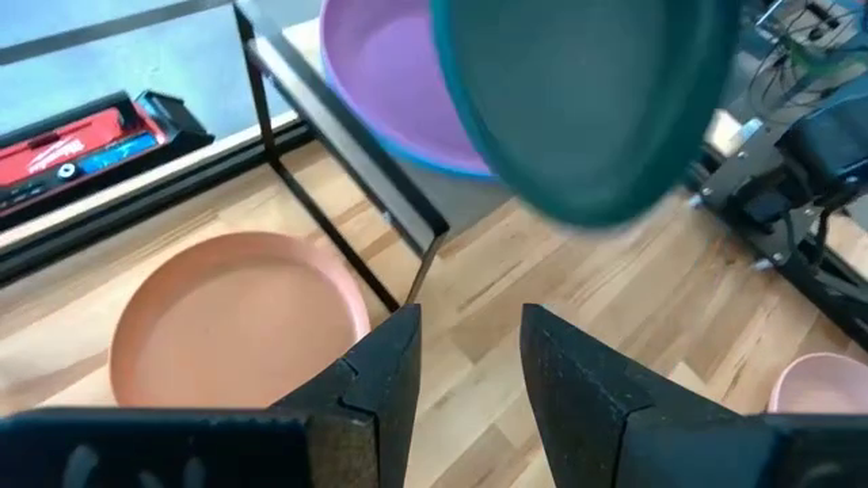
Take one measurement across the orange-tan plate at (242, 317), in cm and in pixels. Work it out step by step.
True size: about 18.3 cm
Opposite edges: (120, 319), (366, 319)
Size in pixels = 366 - 120 = 246 px
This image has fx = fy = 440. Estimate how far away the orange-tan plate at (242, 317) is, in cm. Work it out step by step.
Distance = focal length * true size / size in pixels = 440 * 18.3 / 246 = 32.7 cm
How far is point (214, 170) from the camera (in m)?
0.395
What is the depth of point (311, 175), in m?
0.435
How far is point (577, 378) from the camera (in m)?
0.073
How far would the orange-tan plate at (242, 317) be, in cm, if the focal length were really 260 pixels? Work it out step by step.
Distance = focal length * true size / size in pixels = 260 * 18.3 / 246 = 19.3 cm
